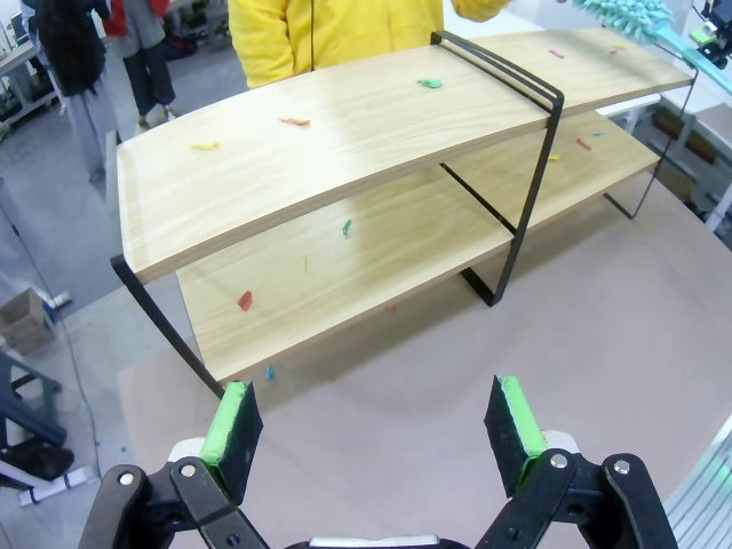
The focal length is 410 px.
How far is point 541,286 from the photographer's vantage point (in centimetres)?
65.1

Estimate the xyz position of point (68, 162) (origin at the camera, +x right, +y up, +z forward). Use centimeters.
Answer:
(-225.7, 89.1, 248.4)

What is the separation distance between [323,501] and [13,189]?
3.495 meters

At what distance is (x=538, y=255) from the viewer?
691 millimetres

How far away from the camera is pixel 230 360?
421mm

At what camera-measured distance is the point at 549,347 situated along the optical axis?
0.586m

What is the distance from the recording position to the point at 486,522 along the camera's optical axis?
446 mm

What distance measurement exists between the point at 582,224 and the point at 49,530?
1.999 metres

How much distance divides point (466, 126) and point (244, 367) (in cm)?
32.3

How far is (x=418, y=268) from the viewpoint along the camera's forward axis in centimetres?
48.4

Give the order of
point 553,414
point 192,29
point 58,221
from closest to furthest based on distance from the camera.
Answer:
point 553,414 < point 58,221 < point 192,29

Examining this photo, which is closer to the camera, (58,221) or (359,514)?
(359,514)

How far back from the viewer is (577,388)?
21.36 inches

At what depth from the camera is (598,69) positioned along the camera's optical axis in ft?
1.451

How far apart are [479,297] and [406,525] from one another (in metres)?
0.361

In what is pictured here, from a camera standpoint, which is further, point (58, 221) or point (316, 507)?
point (58, 221)

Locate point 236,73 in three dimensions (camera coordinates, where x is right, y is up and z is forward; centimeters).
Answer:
(-111.1, 177.3, 313.9)

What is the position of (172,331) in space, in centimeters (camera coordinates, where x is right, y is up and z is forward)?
(-15.7, -4.1, 31.1)

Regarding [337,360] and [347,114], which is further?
[337,360]

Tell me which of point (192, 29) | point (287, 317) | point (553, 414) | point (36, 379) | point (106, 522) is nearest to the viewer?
point (106, 522)

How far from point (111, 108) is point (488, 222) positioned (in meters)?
2.478

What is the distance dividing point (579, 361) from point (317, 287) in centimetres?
40.8

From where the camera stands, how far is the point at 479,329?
0.611 m
